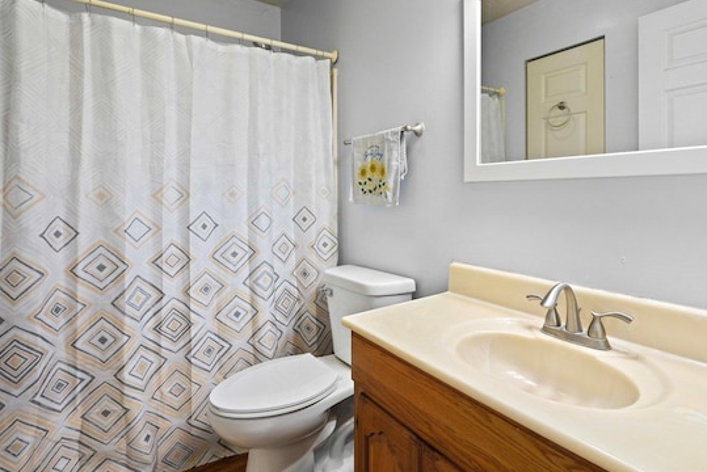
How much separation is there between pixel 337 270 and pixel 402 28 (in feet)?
3.43

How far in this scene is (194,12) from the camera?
228 cm

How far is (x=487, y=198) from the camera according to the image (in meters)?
1.19

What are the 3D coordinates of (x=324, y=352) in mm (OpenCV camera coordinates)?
(-150, 616, 1965)

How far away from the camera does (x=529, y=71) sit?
1074 mm

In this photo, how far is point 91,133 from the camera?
1.44 meters

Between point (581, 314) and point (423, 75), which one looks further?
point (423, 75)

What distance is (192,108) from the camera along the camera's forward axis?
1602 mm

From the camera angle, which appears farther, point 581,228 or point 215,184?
point 215,184

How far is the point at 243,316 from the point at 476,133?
1258mm

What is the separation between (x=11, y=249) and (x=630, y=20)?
6.46ft

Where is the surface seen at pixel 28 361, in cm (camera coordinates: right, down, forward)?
(-116, 45, 135)

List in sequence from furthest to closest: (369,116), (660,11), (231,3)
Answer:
(231,3) → (369,116) → (660,11)

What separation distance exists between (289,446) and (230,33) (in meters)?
1.72

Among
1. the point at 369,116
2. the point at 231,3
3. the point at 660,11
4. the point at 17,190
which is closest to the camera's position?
the point at 660,11

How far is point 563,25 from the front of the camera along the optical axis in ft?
3.26

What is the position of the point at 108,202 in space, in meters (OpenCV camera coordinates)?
(-0.95, -0.13, 1.47)

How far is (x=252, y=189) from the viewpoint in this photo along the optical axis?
173 cm

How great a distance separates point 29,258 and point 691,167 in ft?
6.40

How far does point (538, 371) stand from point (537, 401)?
341 mm

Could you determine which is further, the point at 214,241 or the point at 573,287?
the point at 214,241

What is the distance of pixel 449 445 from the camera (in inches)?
27.6

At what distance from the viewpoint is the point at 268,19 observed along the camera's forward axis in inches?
99.6
